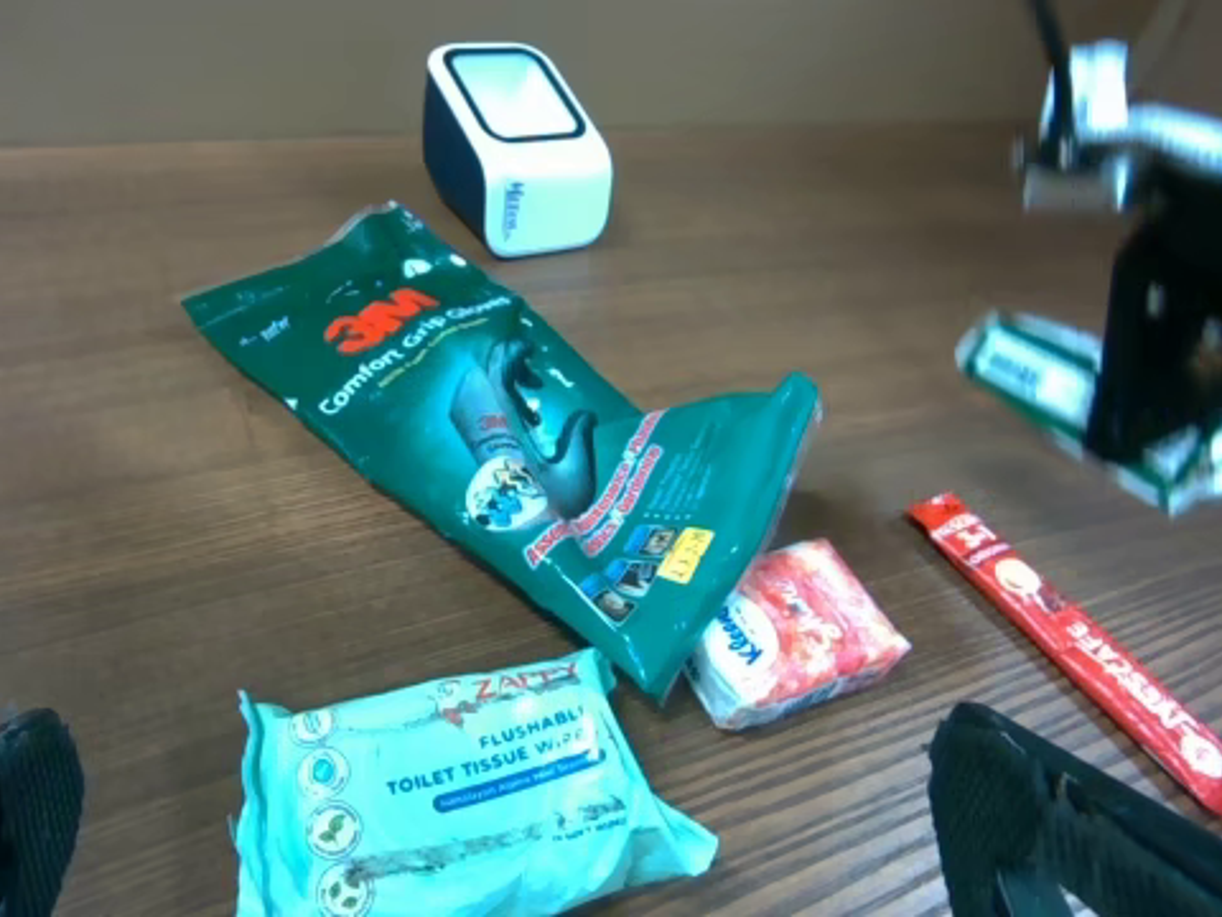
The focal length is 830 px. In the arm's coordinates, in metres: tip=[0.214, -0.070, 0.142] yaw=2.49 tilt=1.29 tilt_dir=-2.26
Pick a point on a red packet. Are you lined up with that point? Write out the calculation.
Red packet: at (1098, 663)
Where the gripper would land if lowered vertically: below the picture
Gap right in the picture ≈ 0.249 m
Gap up in the picture ≈ 0.134 m
Picture right, in the arm's axes = (cos(yaw), sin(yaw)) = (cos(2.49), sin(2.49)) = (-0.795, 0.606)
Picture up, in the arm's axes = (-sin(yaw), cos(yaw)) = (-0.606, -0.795)
Move = gap right × picture right + gap up × picture up = 0.249 × (-0.795, 0.606) + 0.134 × (-0.606, -0.795) = (-0.279, 0.044) m
New position = tip + move = (0.214, -0.070) + (-0.279, 0.044) = (-0.065, -0.026) m
Distance to move = √((-0.279)² + 0.044²) = 0.282 m
Lined up (within 0.02 m)? 0.282 ≥ 0.02, so no
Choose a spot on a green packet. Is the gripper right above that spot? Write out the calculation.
Green packet: at (612, 500)
Where the gripper would land if lowered vertically: below the picture
Gap right in the picture ≈ 0.059 m
Gap up in the picture ≈ 0.182 m
Picture right, in the arm's axes = (cos(yaw), sin(yaw)) = (cos(2.49), sin(2.49)) = (-0.795, 0.606)
Picture up, in the arm's axes = (-sin(yaw), cos(yaw)) = (-0.606, -0.795)
Move = gap right × picture right + gap up × picture up = 0.059 × (-0.795, 0.606) + 0.182 × (-0.606, -0.795) = (-0.157, -0.109) m
New position = tip + move = (0.214, -0.070) + (-0.157, -0.109) = (0.057, -0.179) m
Distance to move = √((-0.157)² + (-0.109)²) = 0.191 m
Lined up (within 0.02 m)? 0.191 ≥ 0.02, so no
